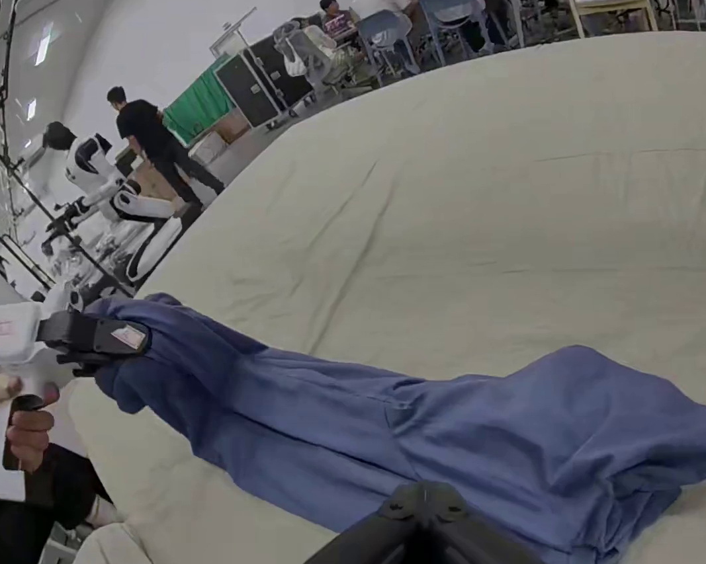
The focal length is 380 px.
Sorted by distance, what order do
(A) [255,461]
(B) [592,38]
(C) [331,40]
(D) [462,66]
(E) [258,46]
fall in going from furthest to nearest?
(E) [258,46]
(C) [331,40]
(D) [462,66]
(B) [592,38]
(A) [255,461]

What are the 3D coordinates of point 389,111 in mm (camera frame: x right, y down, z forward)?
(87, -489, 1013)

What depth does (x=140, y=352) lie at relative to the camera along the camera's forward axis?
0.315 meters

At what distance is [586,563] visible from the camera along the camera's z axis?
14.5 cm

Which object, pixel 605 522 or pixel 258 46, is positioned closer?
pixel 605 522

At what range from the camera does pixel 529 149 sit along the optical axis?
0.505 m

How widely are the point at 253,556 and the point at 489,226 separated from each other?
44.0 cm

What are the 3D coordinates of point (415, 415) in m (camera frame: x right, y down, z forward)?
(0.044, 0.098, 0.261)

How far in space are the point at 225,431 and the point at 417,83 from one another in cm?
116.7

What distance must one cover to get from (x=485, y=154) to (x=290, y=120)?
17.583 feet

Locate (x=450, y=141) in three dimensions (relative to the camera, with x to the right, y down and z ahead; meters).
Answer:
(0.169, -0.263, 0.653)

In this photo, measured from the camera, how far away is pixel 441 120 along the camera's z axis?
757 millimetres

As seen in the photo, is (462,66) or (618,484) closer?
(618,484)

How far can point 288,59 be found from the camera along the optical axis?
3.455 meters

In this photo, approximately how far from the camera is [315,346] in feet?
1.456

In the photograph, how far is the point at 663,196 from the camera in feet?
1.022

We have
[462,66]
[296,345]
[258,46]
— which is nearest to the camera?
[296,345]

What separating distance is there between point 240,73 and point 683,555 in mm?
5913

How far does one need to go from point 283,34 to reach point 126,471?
389.3cm

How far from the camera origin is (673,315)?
22.6 centimetres

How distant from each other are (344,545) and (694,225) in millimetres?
408

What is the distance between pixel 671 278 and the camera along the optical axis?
248mm

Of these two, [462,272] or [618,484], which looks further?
[462,272]
